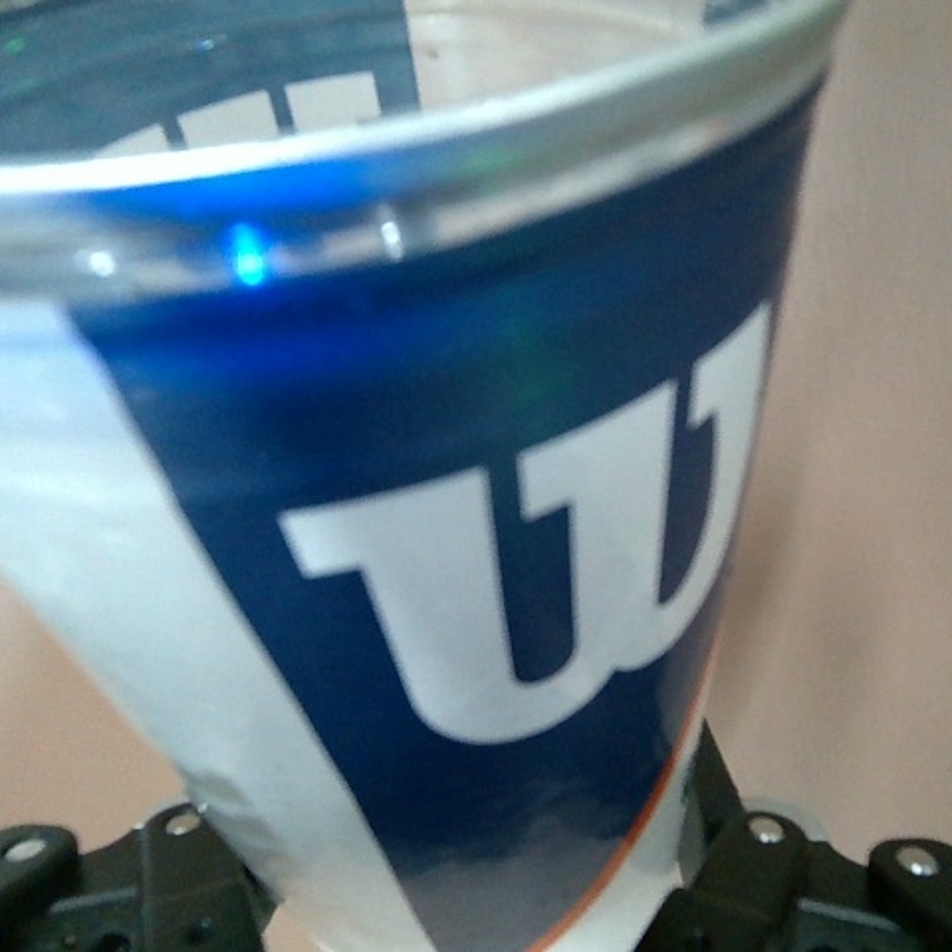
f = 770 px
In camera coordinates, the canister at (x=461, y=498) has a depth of 7 centimetres.
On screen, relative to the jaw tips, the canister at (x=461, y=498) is higher.
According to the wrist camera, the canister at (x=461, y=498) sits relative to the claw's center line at 7 centimetres up.
